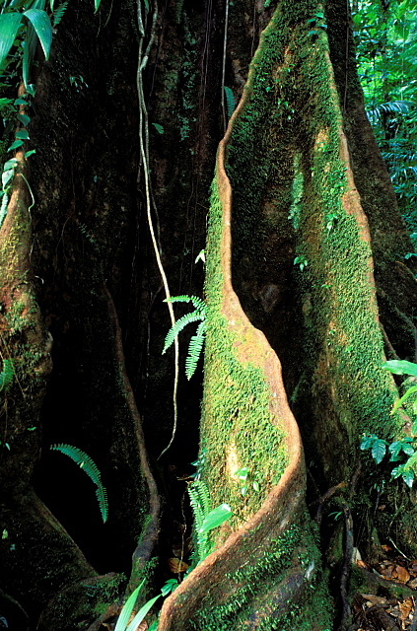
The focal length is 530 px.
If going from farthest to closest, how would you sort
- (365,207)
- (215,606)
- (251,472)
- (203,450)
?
(365,207) → (203,450) → (251,472) → (215,606)

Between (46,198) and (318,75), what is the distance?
1.94m

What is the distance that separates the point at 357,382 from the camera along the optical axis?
9.92 ft

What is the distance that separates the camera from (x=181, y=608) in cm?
200

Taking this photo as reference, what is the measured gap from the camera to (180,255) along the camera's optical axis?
12.4 ft

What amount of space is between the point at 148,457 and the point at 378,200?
2570 millimetres

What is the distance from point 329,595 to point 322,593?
8 centimetres

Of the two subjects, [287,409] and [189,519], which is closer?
[287,409]

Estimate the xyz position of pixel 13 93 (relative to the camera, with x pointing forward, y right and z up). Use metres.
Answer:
(3.00, -1.06, 1.21)

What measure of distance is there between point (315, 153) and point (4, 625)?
3225 millimetres

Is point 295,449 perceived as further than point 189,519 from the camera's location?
No

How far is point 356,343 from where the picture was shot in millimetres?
3085

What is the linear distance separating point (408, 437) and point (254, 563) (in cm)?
108

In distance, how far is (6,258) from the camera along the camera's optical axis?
268 cm

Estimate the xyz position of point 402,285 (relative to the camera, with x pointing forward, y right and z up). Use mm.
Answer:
(4004, 1507, 230)

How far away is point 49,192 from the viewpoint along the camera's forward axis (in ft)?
9.81

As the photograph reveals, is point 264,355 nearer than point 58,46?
Yes

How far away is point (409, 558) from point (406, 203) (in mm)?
7199

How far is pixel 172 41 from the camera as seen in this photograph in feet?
12.5

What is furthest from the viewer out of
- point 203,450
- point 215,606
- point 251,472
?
point 203,450

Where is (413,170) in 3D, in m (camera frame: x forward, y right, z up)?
(8.85, 3.50, 2.47)

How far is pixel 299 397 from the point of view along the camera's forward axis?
332 centimetres

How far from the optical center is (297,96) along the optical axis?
11.7 feet
